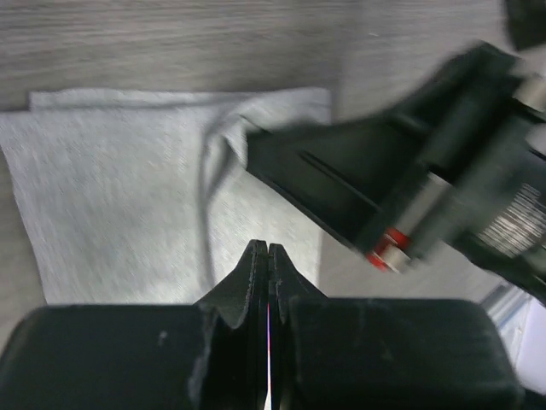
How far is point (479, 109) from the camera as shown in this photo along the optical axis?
12.9 cm

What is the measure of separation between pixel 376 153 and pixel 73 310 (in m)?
0.145

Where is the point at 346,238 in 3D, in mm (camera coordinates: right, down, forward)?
(35, 15, 163)

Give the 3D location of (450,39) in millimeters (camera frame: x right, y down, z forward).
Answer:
(150, -142, 281)

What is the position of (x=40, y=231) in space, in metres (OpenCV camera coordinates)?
(-0.103, 0.011, 0.146)

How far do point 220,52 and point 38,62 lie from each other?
0.080 meters

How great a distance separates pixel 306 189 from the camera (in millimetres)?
171

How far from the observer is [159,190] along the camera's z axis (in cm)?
17.3

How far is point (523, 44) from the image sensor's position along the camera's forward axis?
0.521 ft

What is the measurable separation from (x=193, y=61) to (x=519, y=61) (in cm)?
13.9

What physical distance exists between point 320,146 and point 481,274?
0.429 m

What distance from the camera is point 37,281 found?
0.497 ft

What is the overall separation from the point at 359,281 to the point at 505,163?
7.58 inches

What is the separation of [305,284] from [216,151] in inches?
4.49

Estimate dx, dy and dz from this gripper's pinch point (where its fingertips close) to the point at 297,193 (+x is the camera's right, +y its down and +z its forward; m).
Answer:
(0.015, -0.025, 0.024)

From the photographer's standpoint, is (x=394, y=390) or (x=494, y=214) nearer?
(x=394, y=390)

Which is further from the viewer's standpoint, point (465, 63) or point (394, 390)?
point (465, 63)

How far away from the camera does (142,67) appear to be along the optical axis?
153 millimetres

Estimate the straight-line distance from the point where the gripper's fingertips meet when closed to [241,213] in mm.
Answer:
60

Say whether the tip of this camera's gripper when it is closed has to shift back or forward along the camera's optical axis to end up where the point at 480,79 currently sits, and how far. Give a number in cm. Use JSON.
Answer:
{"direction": "back", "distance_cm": 2.3}

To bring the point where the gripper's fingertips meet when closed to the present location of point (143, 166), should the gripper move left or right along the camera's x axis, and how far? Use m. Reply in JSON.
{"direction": "left", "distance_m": 0.061}

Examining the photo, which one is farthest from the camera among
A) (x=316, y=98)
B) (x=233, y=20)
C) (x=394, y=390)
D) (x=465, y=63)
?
(x=316, y=98)

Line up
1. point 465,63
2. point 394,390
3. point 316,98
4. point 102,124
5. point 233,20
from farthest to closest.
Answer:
1. point 316,98
2. point 233,20
3. point 102,124
4. point 465,63
5. point 394,390

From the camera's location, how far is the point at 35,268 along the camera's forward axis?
0.149 meters

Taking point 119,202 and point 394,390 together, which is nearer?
point 394,390

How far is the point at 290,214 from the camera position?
0.229 m

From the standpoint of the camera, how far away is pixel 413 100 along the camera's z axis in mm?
139
